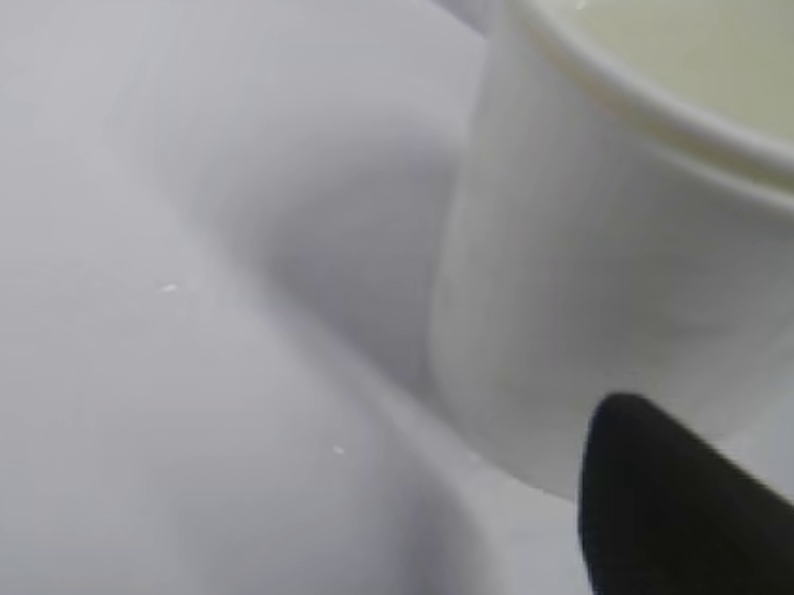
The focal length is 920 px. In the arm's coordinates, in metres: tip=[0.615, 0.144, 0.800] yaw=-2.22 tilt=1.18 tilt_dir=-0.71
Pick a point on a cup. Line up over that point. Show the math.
Cup: pixel (661, 219)
Going straight down, the gripper lands at: (259, 540)
Offset right in the image ~ 0.041 m
Offset up in the image ~ 0.014 m
Image right, in the arm's axes = (cos(yaw), sin(yaw)) = (cos(-2.22), sin(-2.22)) = (-0.605, -0.797)
Image up, in the arm's axes = (-sin(yaw), cos(yaw)) = (0.797, -0.605)
Move = offset right * image right + offset up * image up = 0.041 * (-0.605, -0.797) + 0.014 * (0.797, -0.605) = (-0.014, -0.041) m
Goal = tip + move = (0.615, 0.144) + (-0.014, -0.041) = (0.601, 0.103) m
Length of the move = sqrt((-0.014)**2 + (-0.041)**2) = 0.043 m
Lined up before moving (within 0.02 m)? 0.043 >= 0.02, so no
